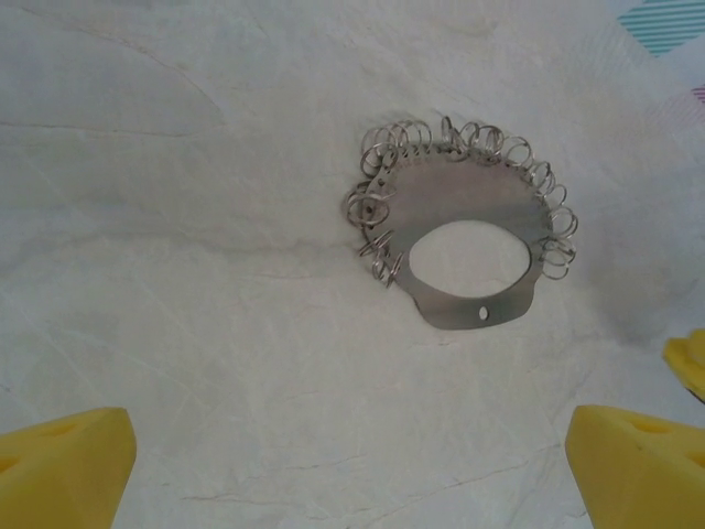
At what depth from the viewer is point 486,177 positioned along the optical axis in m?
0.299

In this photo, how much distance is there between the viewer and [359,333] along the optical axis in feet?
0.751

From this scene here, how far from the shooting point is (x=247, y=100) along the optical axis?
0.215m

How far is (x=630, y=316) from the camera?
1.230ft

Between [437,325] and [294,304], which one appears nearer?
[294,304]

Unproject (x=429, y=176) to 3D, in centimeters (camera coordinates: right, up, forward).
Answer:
(5.2, 5.6, 27.0)

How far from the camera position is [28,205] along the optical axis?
0.161 meters

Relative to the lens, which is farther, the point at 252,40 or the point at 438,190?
the point at 438,190

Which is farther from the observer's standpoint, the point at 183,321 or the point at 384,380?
the point at 384,380

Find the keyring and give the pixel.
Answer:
[463, 196]

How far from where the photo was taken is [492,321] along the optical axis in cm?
28.3

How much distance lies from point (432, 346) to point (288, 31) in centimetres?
19.4

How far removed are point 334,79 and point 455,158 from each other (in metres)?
0.095

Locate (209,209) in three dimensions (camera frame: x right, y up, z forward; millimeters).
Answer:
(-62, 26, 197)

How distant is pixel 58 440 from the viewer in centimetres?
7.5

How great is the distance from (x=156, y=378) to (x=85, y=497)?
10.1 centimetres

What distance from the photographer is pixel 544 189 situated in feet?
1.105

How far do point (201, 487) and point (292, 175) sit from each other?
14.8 cm
